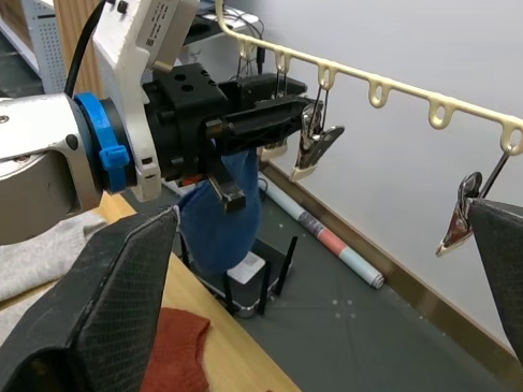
Input: How far off is pixel (84,138) from whoever took this picture? Use a full sentence.
Output: Pixel (84,138) has a depth from the camera of 0.203 metres.
Input: Which is further into the scene, pixel (235,370) or pixel (207,166)? Use a full sentence.
Output: Of pixel (235,370) and pixel (207,166), the more remote from the camera is pixel (235,370).
Input: What distance separates pixel (234,350) from the camera? Use a full sentence.
Output: The camera depth at pixel (234,350) is 0.381 metres.
Input: Give me the depth of pixel (277,384). Use a full sentence.
Output: The camera is separated from pixel (277,384) by 0.362 metres.
Input: Give me the range from the camera to pixel (110,366). Use a full sentence.
Output: The distance between the lens and pixel (110,366) is 0.070 metres.
Input: What depth would a depth sensor at the camera report for pixel (124,100)? Use a full sentence.
Output: The camera sees pixel (124,100) at a depth of 0.197 metres.
Input: Not the pixel distance, the real one: how far is pixel (84,138) from pixel (234,350)? Use a full sentence.
Output: Between pixel (84,138) and pixel (234,350), the distance is 0.250 metres.
